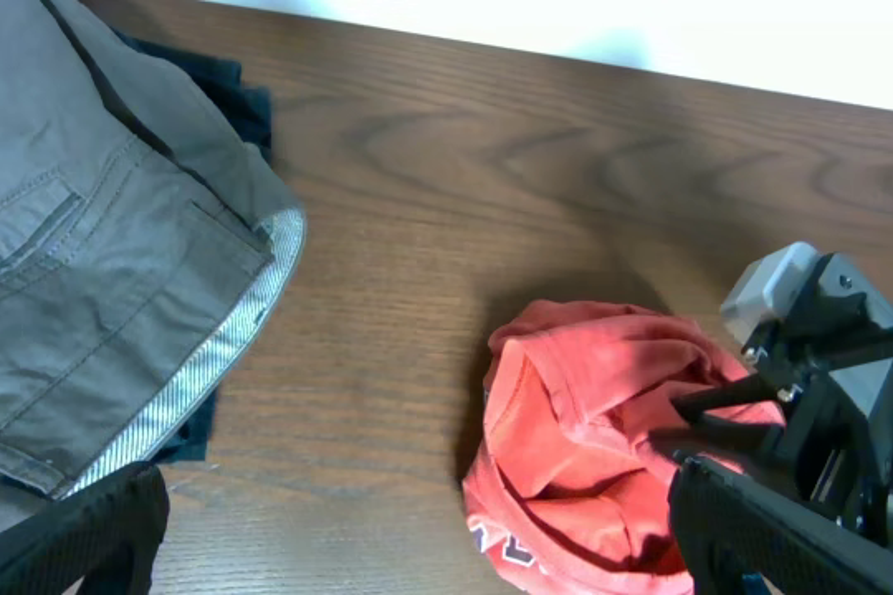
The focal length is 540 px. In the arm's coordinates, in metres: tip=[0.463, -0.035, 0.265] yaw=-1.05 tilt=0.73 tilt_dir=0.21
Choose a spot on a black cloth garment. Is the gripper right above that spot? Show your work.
Black cloth garment: pixel (242, 99)
Spot straight below the gripper: (306, 439)
Error right in the picture: about -0.058 m
Error up in the picture: about 0.215 m
Picture right, in the arm's axes = (cos(yaw), sin(yaw)) = (cos(-1.05), sin(-1.05)) = (0.498, -0.867)
Picture up, in the arm's axes = (-sin(yaw), cos(yaw)) = (0.867, 0.498)
Move = error right * picture right + error up * picture up = -0.058 * (0.498, -0.867) + 0.215 * (0.867, 0.498) = (0.158, 0.157) m
Target = tip + move = (0.463, -0.035) + (0.158, 0.157) = (0.621, 0.122) m
Distance to move = sqrt(0.158^2 + 0.157^2) = 0.223 m
Lined up (within 0.02 m)? 0.223 >= 0.02, so no
